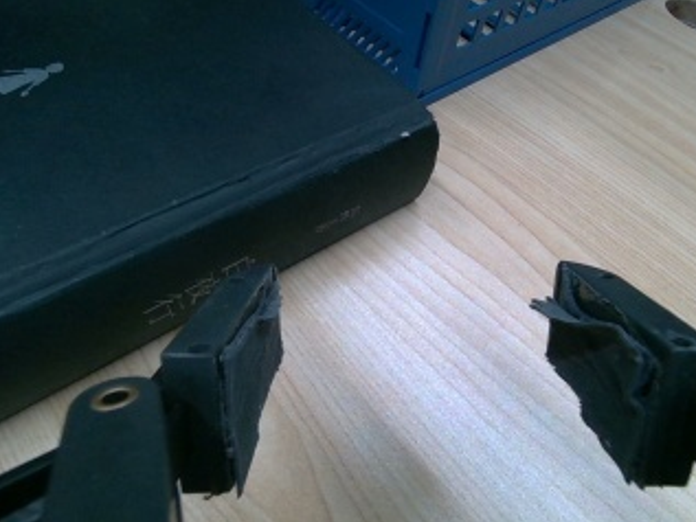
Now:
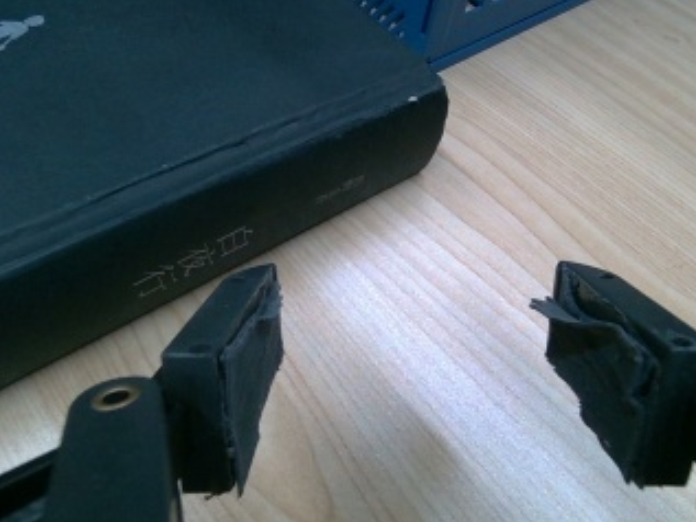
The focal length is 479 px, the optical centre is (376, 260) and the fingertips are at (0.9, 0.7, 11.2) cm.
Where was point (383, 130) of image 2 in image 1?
[377, 164]
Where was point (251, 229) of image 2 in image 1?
[253, 258]
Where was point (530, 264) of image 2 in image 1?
[520, 287]
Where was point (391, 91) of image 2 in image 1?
[385, 127]
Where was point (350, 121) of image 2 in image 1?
[346, 157]
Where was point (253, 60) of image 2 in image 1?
[256, 100]
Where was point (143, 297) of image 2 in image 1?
[153, 323]
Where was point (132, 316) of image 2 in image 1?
[142, 342]
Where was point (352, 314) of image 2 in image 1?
[350, 338]
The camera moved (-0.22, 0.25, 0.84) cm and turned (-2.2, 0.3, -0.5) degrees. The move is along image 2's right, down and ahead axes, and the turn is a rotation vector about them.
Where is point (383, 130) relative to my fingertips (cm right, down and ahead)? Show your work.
Same point in image 1: (377, 164)
Lens distortion: small
Corrected for the turn = (377, 164) rotated by (2.2, -0.3, 0.5) degrees = (375, 145)
Disparity in y = 145 - 130 = 15 px
Pixels from centre = 145 - 260 = -115 px
Depth = (focal length * move down - pixels from centre * move ahead) / disparity = (479 * 0.25 - (-115) * 0.84) / 15 = (119.75 - (-96.6)) / 15 = 216.35 / 15 = 14.4 cm
Right of the camera = (x - centre x) * depth / focal length = (383 - 376) * 14.4 / 479 = 0.2 cm
Down from the camera = (y - centre y) * depth / focal length = (130 - 260) * 14.4 / 479 = -3.9 cm
From the fingertips = (right, down, depth) - fingertips = (0.2, -3.9, 14.4) - (0.9, 0.7, 11.2) = (-0.7, -4.6, 3.2) cm
Is that point where the fingertips would close? no
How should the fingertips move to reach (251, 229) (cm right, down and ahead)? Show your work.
Same point in image 1: (253, 258)
Lens distortion: small
Corrected for the turn = (253, 258) rotated by (2.2, -0.3, 0.5) degrees = (250, 238)
Disparity in y = 238 - 229 = 9 px, too small to triangulate
Estimated depth: about 13.5 cm
Right of the camera = (x - centre x) * depth / focal length = (251 - 376) * 13.5 / 479 = -3.5 cm
Down from the camera = (y - centre y) * depth / focal length = (229 - 260) * 13.5 / 479 = -0.9 cm
From the fingertips = (right, down, depth) - fingertips = (-3.5, -0.9, 13.5) - (0.9, 0.7, 11.2) = (-4.4, -1.6, 2.3) cm
Is that point where the fingertips would close? no
